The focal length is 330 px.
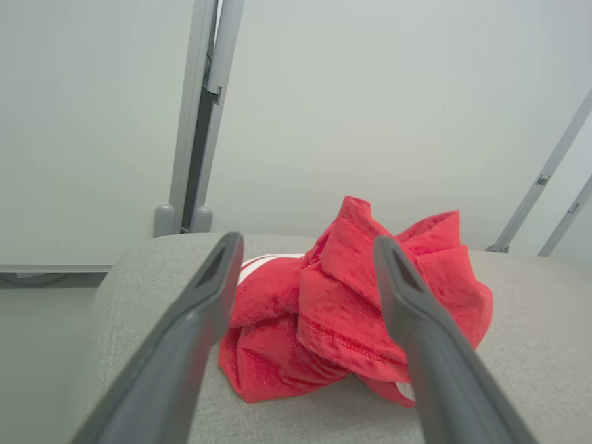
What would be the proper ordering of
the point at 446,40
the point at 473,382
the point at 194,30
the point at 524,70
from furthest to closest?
1. the point at 524,70
2. the point at 446,40
3. the point at 194,30
4. the point at 473,382

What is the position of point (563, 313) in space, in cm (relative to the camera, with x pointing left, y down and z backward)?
(-40.5, 13.9, -47.1)

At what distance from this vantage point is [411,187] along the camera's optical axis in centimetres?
91.5

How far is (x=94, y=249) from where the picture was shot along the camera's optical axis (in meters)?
0.709

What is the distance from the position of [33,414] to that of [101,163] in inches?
17.05

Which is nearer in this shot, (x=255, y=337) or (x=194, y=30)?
(x=255, y=337)

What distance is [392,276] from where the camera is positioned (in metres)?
0.084

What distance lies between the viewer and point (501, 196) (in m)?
1.066

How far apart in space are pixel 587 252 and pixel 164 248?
1.166 meters

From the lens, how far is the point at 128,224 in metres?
0.707

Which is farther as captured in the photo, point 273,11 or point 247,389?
point 273,11

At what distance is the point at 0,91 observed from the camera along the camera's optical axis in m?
0.523

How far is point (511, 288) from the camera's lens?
50.2cm

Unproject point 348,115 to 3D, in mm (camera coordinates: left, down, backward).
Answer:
(-116, -239, -740)

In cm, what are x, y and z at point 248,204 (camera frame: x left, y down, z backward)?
(11.0, -4.2, -77.8)

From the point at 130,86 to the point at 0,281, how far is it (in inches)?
20.77

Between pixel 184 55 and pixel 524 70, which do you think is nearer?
pixel 184 55

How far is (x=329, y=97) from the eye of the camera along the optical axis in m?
0.704

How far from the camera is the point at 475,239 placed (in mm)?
1141

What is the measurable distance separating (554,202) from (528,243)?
166 mm

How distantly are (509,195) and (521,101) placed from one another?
0.329m

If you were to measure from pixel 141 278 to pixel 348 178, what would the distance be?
581mm

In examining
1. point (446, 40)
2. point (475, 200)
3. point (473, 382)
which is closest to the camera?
point (473, 382)
